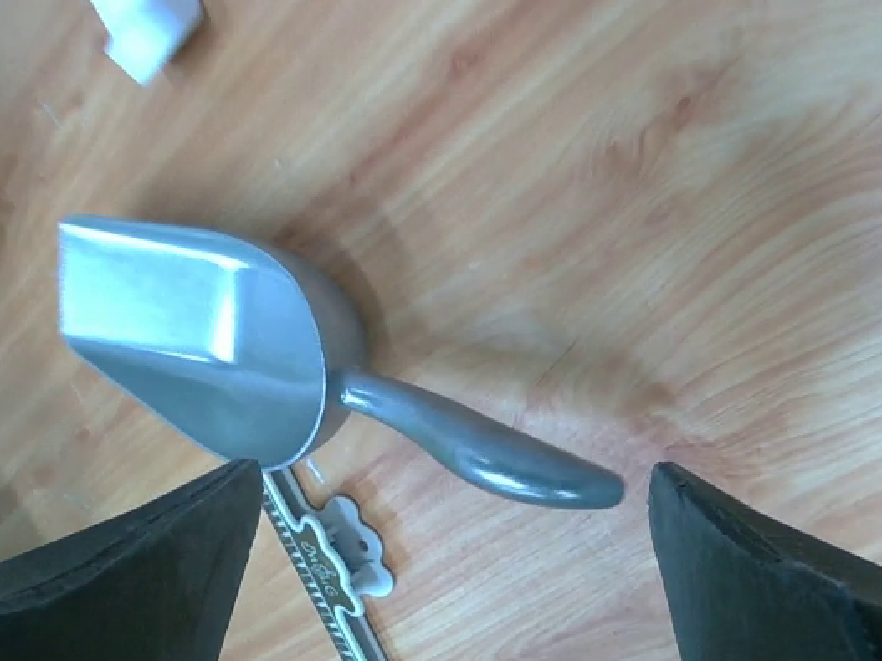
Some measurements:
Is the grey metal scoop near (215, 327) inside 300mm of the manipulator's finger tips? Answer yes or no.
yes
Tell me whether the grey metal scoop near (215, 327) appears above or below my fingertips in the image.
above
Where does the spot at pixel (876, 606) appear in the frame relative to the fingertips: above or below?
below
